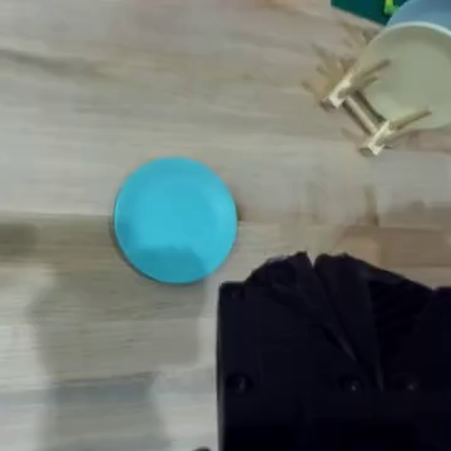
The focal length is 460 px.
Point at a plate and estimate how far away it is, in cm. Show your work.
Location: (174, 206)
Endpoints: (174, 158), (174, 283)
Span in the image = 283 - 158 = 125 px
Physical span ~ 11.4 cm
Distance from the camera = focal length * physical span / span in the image = 460 * 11.4 / 125 = 42.0 cm
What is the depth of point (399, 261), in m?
0.512
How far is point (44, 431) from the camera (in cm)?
36.9
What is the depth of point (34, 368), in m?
0.370
